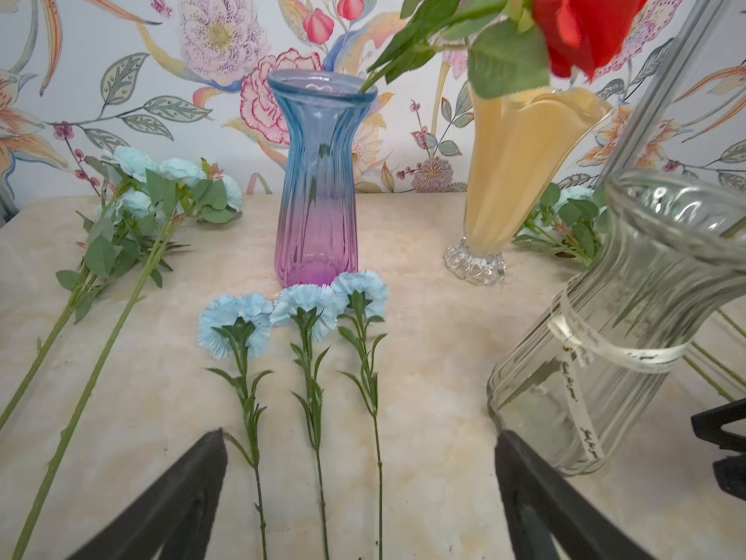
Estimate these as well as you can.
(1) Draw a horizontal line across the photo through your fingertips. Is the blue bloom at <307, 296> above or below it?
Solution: Above
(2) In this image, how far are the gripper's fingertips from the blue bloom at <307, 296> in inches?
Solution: 9 inches
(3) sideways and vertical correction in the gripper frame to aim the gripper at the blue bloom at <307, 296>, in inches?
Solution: Left: 2 inches and down: 3 inches
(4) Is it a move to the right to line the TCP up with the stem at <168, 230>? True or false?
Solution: False
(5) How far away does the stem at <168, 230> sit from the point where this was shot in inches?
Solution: 15 inches
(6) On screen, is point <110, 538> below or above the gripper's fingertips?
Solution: Below
